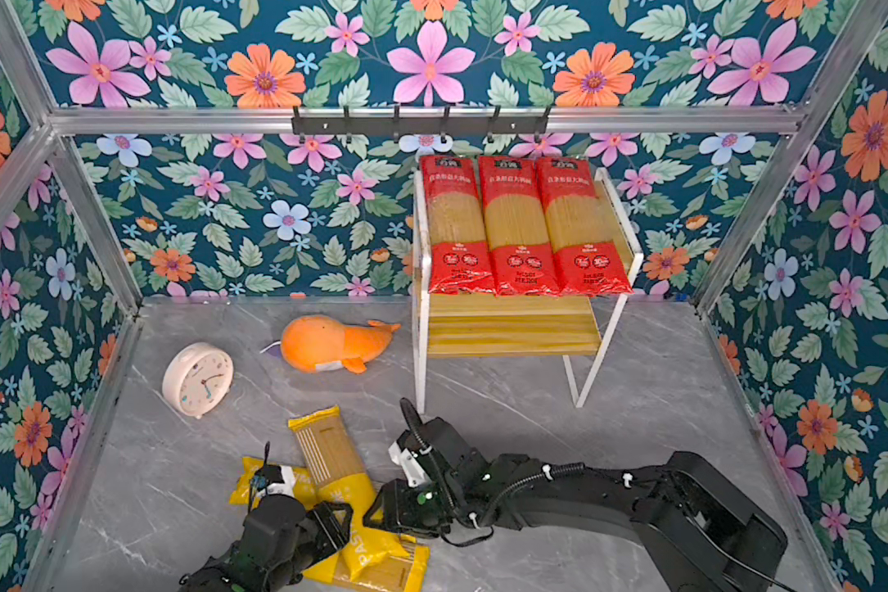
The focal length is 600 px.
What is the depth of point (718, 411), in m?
1.07
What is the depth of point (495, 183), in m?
0.89
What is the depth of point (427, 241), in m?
0.81
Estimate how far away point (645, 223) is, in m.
1.13
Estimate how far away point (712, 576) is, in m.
0.48
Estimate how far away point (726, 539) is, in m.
0.52
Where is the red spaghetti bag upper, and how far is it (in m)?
(591, 258), 0.778 m
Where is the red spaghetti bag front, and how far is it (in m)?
(461, 263), 0.775 m
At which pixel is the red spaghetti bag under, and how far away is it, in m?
(515, 206), 0.854 m
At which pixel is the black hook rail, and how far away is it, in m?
(344, 126), 0.938 m
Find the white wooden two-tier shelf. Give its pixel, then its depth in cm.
(577, 330), 97.2 cm
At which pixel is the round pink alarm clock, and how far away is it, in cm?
(199, 377), 101.3 cm
